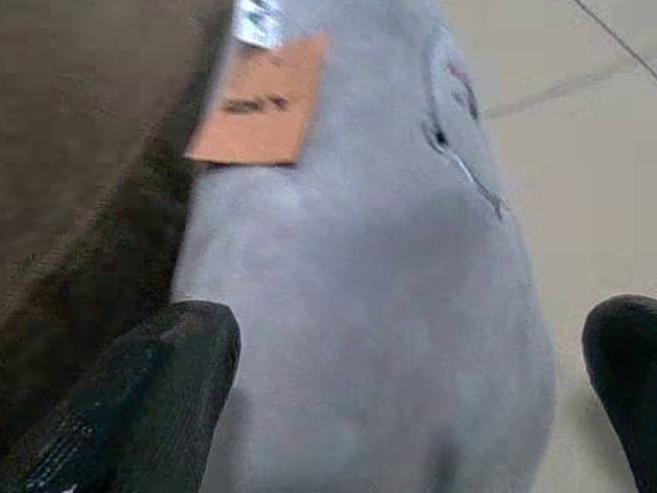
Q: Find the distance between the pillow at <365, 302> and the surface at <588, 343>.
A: About 0.08 m, straight-line.
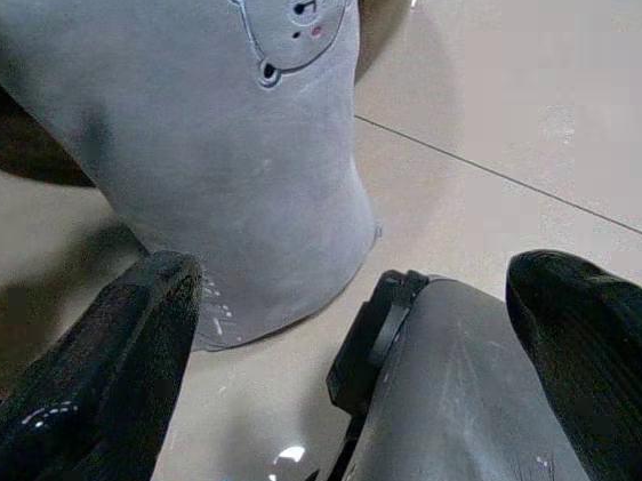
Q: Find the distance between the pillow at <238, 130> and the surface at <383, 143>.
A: About 0.39 m, straight-line.
